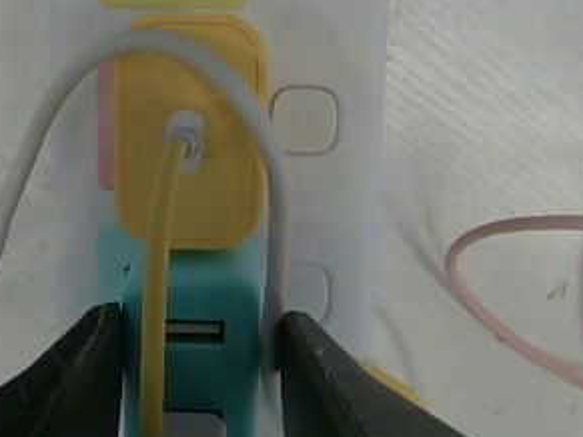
If I drew a straight line from the spot at (563, 175) to the spot at (533, 143), how long would it be (metres)? Return JSON. Answer: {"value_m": 0.012}
Hey, which is nearer the camera, the spot at (429, 231) or the spot at (223, 97)? Return JSON. Answer: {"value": "spot at (223, 97)"}
Depth reading at the spot at (535, 173) (metres)? Return JSON. Answer: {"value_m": 0.220}
What's the distance from my viewpoint to the spot at (367, 89) (metres)? Return JSON. Answer: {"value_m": 0.185}
What's the length of the vector from the spot at (535, 173) to the spot at (367, 89) (metres)? Return JSON. Answer: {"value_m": 0.062}
